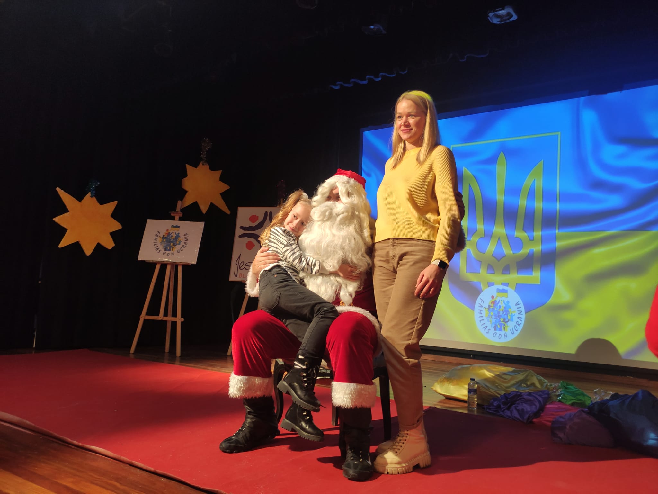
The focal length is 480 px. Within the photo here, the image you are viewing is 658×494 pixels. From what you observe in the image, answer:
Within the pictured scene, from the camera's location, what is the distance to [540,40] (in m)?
4.01

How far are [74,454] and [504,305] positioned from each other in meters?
3.43

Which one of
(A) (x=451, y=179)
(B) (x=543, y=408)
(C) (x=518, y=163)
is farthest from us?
(C) (x=518, y=163)

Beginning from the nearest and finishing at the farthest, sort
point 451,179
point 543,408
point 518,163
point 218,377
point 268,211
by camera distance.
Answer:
point 451,179
point 543,408
point 218,377
point 518,163
point 268,211

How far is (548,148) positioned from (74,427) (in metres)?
3.91

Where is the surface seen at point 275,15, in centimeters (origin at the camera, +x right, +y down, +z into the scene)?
(-46, -199, 416)

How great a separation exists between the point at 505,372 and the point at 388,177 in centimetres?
184

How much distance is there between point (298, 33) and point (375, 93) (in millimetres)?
1126

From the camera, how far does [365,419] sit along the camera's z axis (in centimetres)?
172

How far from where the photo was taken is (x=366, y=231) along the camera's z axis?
2107mm

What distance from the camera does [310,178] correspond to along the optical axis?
5543 mm

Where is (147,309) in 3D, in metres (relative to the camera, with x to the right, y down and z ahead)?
(-1.93, 0.66, 5.14)

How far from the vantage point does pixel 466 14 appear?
3.94 m

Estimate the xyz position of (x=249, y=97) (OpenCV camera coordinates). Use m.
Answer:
(-0.92, -1.72, 5.57)

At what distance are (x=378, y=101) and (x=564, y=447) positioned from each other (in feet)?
12.7

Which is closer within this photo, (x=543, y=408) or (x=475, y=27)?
(x=543, y=408)

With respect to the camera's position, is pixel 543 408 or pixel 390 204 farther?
pixel 543 408

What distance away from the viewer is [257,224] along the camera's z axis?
16.6 ft

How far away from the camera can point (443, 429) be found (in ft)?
7.70

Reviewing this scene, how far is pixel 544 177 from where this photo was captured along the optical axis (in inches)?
161

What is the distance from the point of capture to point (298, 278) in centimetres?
211

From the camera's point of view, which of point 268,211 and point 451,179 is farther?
point 268,211

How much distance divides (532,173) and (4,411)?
159 inches
